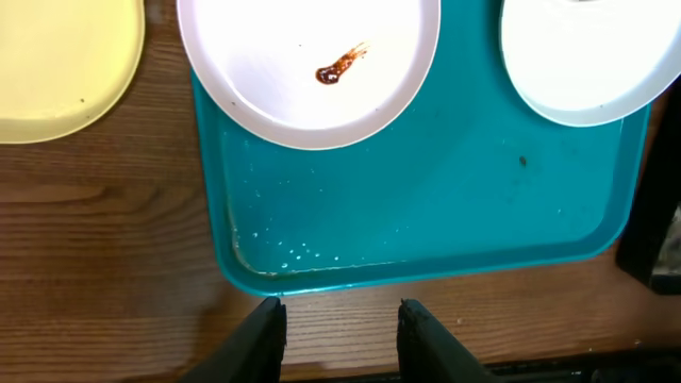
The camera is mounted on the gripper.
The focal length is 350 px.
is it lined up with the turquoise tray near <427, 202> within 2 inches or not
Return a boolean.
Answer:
False
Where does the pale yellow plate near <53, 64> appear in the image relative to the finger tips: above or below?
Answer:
The pale yellow plate near <53, 64> appears above the finger tips in the image.
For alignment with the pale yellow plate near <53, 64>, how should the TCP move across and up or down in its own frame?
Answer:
Move the gripper 20.4 centimeters left and 4.7 centimeters up.
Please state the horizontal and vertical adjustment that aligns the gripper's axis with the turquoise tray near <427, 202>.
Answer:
The alignment correction needed for the turquoise tray near <427, 202> in the gripper's frame is 8.1 centimeters right and 8.0 centimeters down.
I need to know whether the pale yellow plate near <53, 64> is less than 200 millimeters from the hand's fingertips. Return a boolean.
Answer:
False
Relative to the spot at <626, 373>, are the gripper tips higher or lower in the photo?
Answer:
In the photo, the gripper tips appear higher than the spot at <626, 373>.
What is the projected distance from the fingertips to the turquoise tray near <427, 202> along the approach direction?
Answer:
21.8 centimeters ahead.
